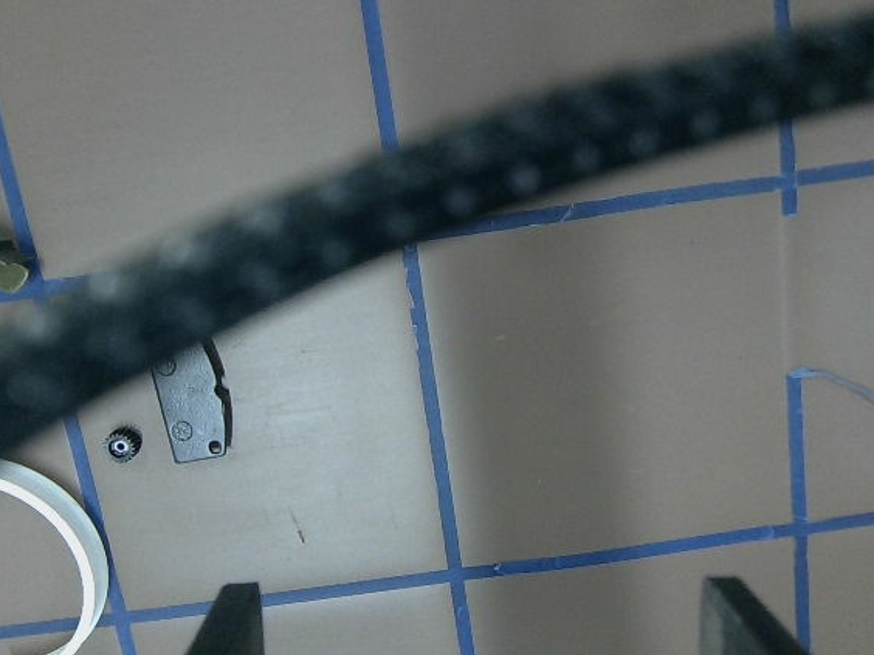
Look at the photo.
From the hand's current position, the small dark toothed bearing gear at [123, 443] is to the left.
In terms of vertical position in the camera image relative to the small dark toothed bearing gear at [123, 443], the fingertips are further down.
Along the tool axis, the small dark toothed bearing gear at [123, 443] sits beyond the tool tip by 314mm.
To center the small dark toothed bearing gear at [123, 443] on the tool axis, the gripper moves 213mm left and 49mm down.
